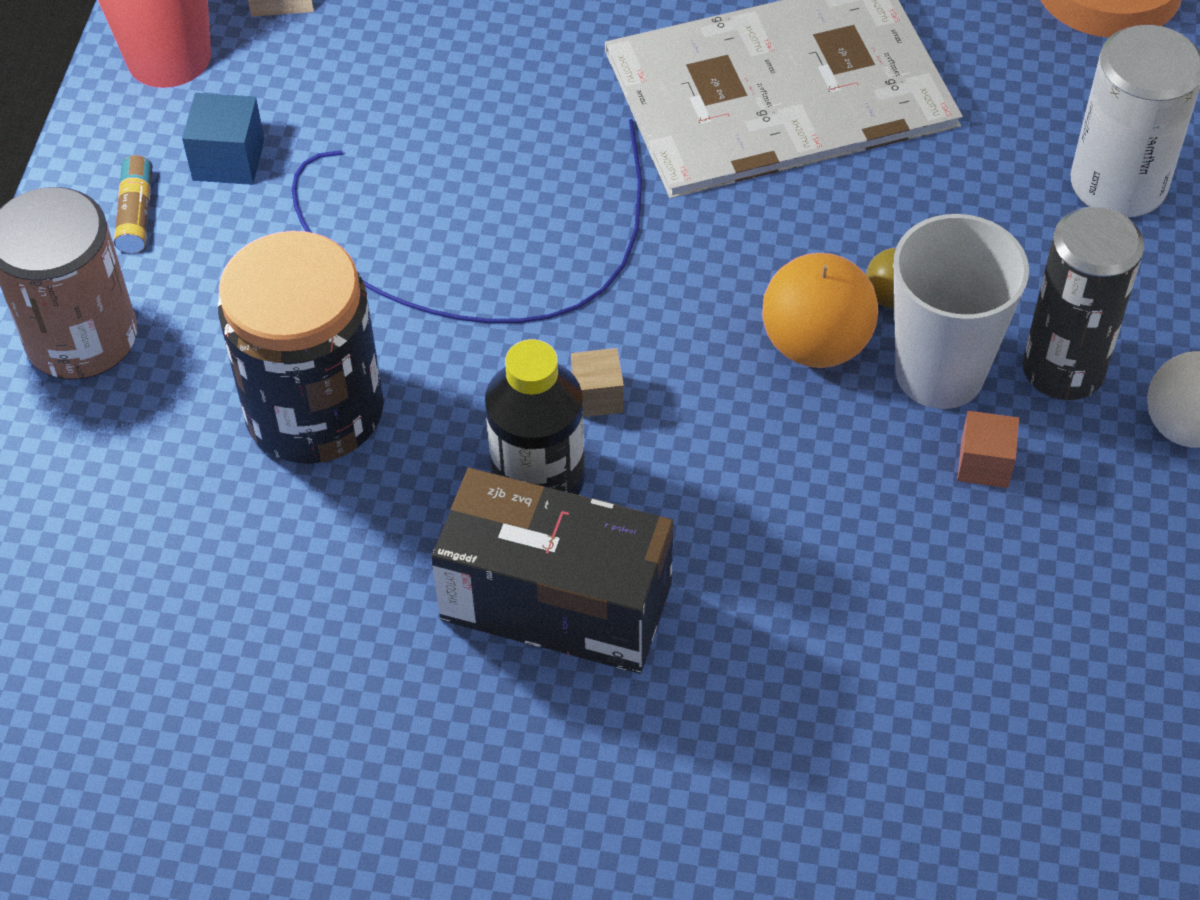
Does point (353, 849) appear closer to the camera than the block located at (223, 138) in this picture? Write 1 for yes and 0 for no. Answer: 1
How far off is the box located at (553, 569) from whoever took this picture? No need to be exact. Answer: The distance between the lens and the box located at (553, 569) is 124 cm.
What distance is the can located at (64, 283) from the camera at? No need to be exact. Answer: From the viewpoint of this photo, the can located at (64, 283) is 133 cm away.
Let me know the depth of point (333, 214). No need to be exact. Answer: Point (333, 214) has a depth from the camera of 149 cm.
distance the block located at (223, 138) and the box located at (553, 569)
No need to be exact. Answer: In the real scene, the block located at (223, 138) and the box located at (553, 569) are separated by 43 cm, point to point.
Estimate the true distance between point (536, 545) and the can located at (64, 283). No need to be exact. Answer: The direct distance between point (536, 545) and the can located at (64, 283) works out to 34 cm.
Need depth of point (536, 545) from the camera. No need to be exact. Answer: Looking through the camera, point (536, 545) is about 125 cm away.
